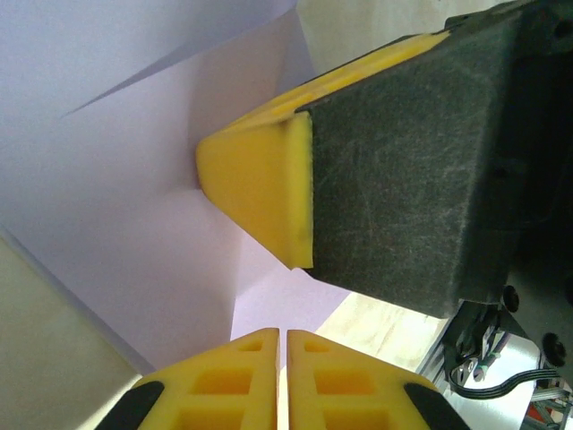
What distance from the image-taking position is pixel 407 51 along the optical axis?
0.072m

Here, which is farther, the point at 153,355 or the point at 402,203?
the point at 153,355

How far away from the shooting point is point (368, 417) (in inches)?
2.33

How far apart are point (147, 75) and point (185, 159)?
2.2 cm

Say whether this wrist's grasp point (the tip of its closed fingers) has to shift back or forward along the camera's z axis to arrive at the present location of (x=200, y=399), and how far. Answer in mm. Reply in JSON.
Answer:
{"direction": "back", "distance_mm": 34}

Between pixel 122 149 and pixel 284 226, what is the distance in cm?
4.2

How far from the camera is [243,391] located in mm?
72

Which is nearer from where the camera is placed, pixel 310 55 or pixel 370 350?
pixel 310 55

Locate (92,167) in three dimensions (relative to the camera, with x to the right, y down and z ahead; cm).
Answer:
(-4.1, -1.1, 7.7)

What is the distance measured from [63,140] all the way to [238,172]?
3.6 cm

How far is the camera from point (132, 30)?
77 mm

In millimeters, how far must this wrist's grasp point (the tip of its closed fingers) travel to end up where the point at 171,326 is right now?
32

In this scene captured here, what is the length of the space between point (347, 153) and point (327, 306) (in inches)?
3.91

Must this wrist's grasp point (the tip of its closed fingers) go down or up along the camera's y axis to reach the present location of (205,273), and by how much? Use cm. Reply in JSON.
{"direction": "up", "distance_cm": 1.8}

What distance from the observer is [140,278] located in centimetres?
8.9

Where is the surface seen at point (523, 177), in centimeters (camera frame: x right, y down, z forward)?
(4.7, -0.8, 6.7)

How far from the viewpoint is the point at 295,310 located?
13.5 centimetres

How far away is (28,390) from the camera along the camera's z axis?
2.97 inches

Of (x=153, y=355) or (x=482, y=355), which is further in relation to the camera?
(x=482, y=355)

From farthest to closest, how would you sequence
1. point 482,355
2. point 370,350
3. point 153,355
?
point 482,355 > point 370,350 > point 153,355

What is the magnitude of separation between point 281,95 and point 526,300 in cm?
8.4

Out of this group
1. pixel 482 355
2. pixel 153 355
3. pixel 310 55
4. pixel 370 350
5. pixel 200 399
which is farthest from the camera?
pixel 482 355

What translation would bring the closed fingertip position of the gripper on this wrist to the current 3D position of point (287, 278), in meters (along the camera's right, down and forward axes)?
(0.002, -0.012, 0.035)

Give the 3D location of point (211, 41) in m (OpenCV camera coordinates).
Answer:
(-0.018, -0.046, 0.091)

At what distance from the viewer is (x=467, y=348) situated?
29.4cm

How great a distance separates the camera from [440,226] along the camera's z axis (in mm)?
68

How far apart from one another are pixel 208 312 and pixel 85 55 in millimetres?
73
